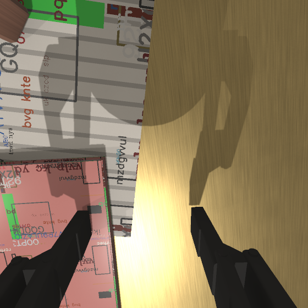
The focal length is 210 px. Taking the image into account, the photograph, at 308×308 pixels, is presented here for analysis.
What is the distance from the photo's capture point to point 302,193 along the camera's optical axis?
0.560ft

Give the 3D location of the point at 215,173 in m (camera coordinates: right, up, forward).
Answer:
(0.048, -0.015, 0.163)

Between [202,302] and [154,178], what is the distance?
0.129 meters

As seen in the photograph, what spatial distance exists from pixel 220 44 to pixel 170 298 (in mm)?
212

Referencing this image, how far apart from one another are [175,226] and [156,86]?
0.364 feet

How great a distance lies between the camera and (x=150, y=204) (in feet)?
0.546

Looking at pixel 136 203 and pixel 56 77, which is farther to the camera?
pixel 136 203

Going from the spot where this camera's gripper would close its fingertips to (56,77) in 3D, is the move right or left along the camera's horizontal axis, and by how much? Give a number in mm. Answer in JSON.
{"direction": "left", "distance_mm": 56}

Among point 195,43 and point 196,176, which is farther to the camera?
point 196,176

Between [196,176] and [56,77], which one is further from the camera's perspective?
[196,176]

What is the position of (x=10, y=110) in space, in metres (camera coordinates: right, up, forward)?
(-0.098, 0.030, 0.144)

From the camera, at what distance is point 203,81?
146 millimetres

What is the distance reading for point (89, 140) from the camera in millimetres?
152

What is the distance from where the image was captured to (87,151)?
0.503ft

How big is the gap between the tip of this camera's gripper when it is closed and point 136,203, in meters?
0.017

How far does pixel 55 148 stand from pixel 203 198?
0.389 ft

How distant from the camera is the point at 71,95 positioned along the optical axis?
0.144 metres

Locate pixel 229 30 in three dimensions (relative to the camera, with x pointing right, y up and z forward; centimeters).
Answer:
(5.0, 8.2, 13.9)

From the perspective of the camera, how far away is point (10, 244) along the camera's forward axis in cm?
15.5

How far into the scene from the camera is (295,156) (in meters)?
0.163

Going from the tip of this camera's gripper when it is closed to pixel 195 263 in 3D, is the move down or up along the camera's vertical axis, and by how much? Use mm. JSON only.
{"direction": "down", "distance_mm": 46}

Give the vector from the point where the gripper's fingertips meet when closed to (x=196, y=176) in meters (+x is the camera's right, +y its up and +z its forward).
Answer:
(0.043, 0.031, 0.011)

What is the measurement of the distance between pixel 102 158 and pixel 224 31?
0.119 meters

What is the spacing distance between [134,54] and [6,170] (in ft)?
0.381

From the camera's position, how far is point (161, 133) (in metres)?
0.153
